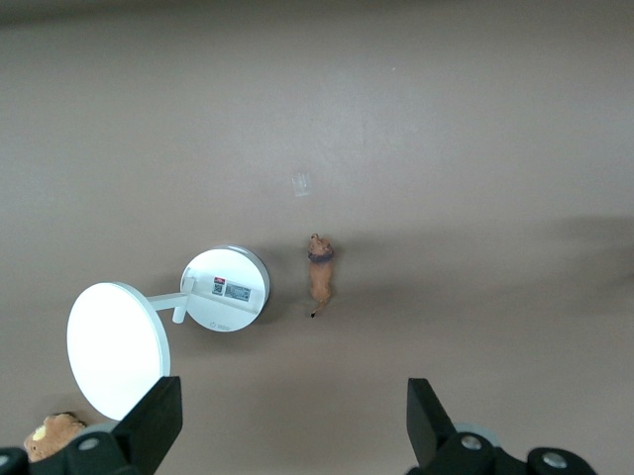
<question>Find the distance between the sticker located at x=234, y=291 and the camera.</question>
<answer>about 527 mm</answer>
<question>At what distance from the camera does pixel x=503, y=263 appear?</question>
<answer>about 537 mm</answer>
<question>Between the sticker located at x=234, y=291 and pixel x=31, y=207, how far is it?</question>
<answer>about 322 mm</answer>
